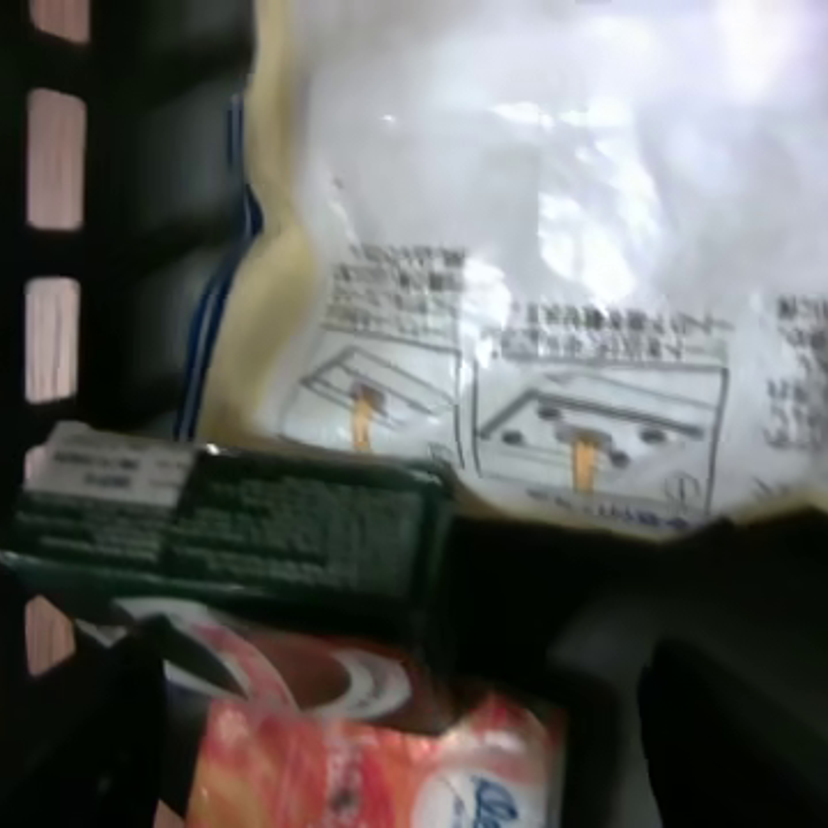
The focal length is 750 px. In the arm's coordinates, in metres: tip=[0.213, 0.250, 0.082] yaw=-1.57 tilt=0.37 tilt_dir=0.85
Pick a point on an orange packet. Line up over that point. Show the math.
Orange packet: at (323, 771)
Spot straight below the gripper: (403, 652)
Offset right in the image ≈ -0.025 m
Offset up in the image ≈ -0.050 m
Image right, in the arm's axes = (cos(yaw), sin(yaw)) = (cos(-1.57), sin(-1.57)) = (0.001, -1.000)
Image up, in the arm's axes = (-sin(yaw), cos(yaw)) = (1.000, 0.001)
Move = offset right × image right + offset up × image up = -0.025 × (0.001, -1.000) + (-0.050) × (1.000, 0.001) = (-0.050, 0.025) m
Target = tip + move = (0.213, 0.250) + (-0.050, 0.025) = (0.163, 0.275) m
Distance to move = √((-0.050)² + 0.025²) = 0.056 m
Already lined up (within 0.02 m)? 0.056 ≥ 0.02, so no
